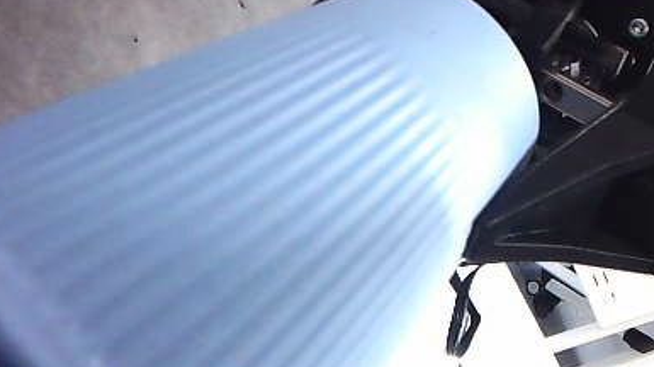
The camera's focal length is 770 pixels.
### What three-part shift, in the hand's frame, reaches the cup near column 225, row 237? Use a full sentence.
The fingertips will meet the cup near column 225, row 237 after a gripper-frame move of 2.5 centimeters left, 2.8 centimeters up and 2.8 centimeters back.

